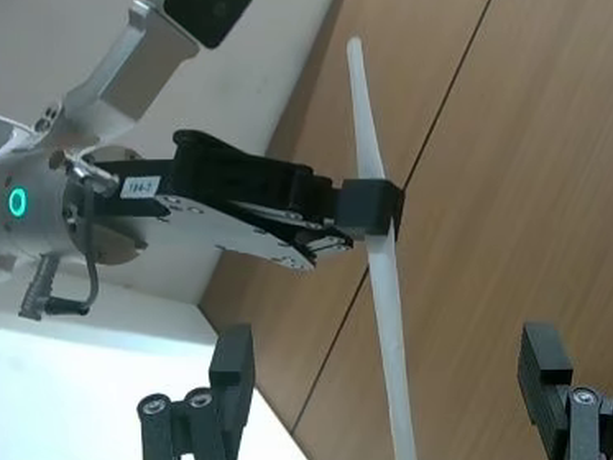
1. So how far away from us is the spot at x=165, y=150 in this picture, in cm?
~94 centimeters
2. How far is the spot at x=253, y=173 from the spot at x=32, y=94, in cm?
~72 centimeters
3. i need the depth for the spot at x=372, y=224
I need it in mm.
~217 millimeters
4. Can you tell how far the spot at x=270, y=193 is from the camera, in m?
~0.22 meters
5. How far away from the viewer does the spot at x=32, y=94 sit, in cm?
~84 centimeters
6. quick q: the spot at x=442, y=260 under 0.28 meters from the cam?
nope
